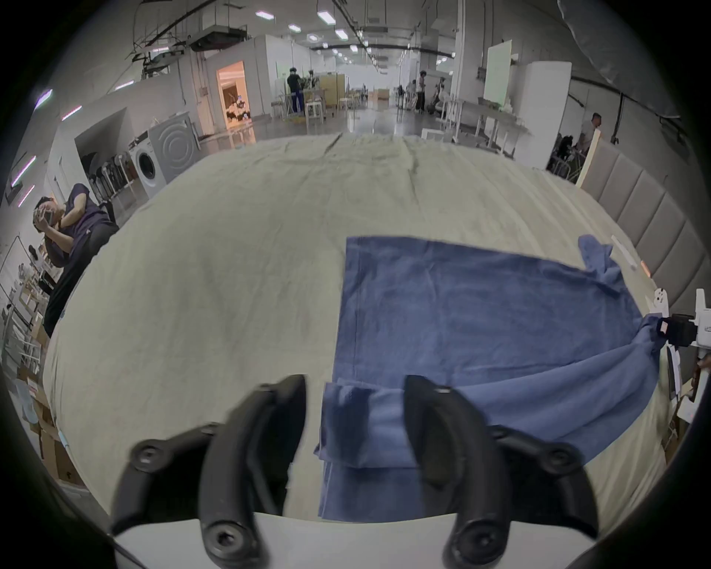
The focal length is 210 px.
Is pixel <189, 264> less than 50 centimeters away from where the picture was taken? Yes.
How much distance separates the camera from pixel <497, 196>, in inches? Approx. 14.6 inches.
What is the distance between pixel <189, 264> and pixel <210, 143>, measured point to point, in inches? Approx. 234.4 inches.
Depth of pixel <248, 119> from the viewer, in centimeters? Approx. 467.0 centimeters.
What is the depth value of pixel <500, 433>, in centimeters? Approx. 5.4 centimeters.
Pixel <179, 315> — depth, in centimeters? Approx. 19.1 centimeters.
